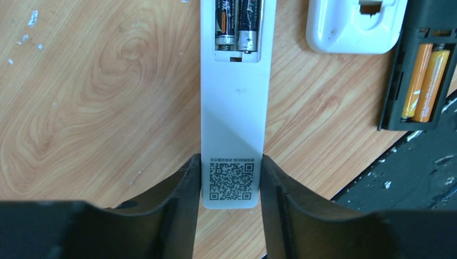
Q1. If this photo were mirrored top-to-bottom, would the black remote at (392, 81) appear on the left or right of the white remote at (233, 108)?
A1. right

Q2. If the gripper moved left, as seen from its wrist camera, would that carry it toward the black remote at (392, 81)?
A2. no

